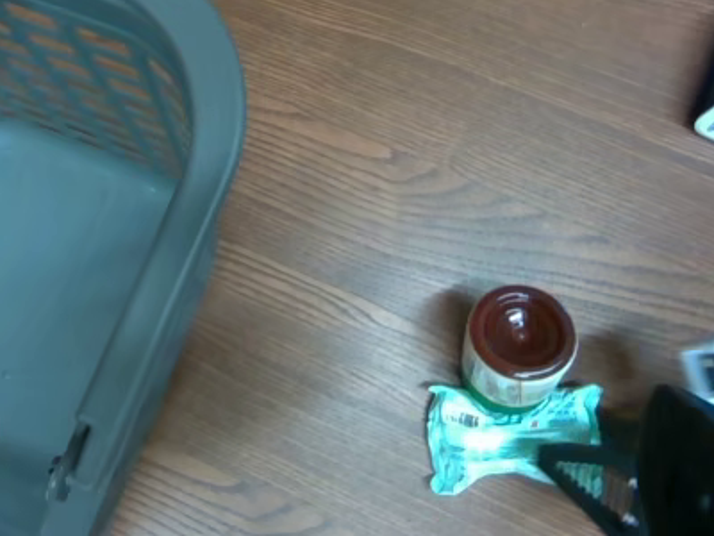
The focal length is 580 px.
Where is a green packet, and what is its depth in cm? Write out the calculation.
Pixel: (484, 440)
Opposite edges: (429, 439), (598, 439)
Size in the image = 598 - 429 = 169 px
Physical size ≈ 11.8 cm
Distance = focal length · physical size / size in the image = 580 · 11.8 / 169 = 40.5 cm
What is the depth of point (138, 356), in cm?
17.8
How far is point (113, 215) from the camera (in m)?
0.449
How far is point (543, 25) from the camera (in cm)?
49.6
